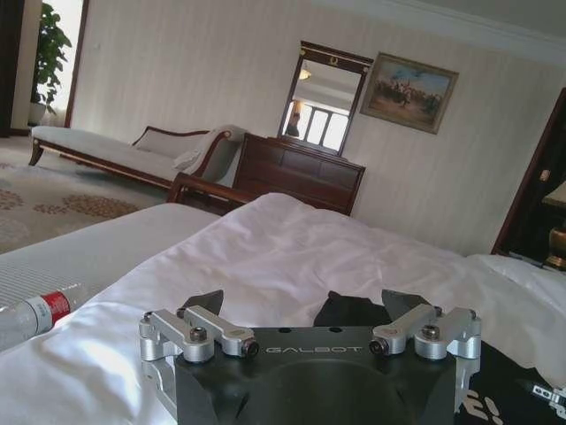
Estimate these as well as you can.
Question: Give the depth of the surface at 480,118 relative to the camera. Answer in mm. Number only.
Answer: 3373

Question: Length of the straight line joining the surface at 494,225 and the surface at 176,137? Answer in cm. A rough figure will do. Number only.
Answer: 340

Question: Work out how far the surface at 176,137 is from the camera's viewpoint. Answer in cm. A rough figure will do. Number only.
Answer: 365

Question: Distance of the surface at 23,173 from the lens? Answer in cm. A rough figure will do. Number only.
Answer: 297

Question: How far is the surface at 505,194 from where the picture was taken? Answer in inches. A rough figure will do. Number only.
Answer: 136

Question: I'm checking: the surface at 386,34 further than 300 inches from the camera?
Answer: No

